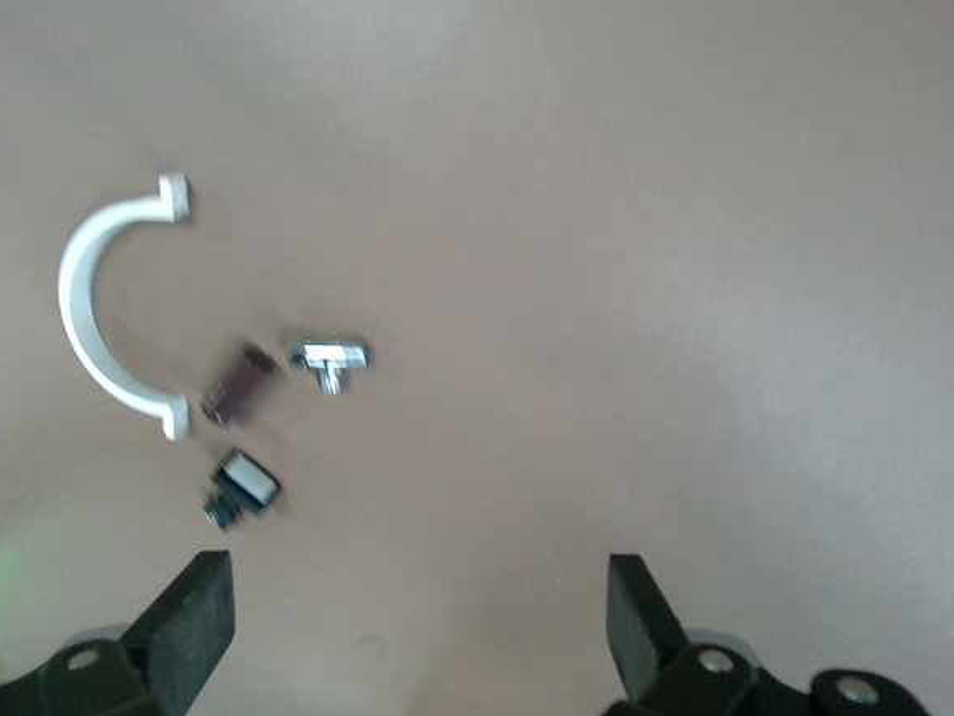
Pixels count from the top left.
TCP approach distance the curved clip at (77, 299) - 33.0 centimeters
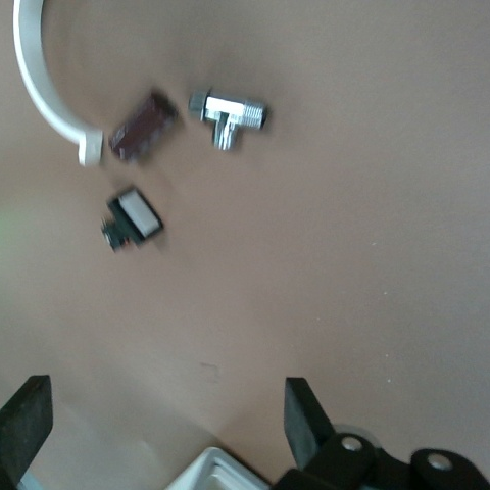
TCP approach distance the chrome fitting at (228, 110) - 14.1 centimeters
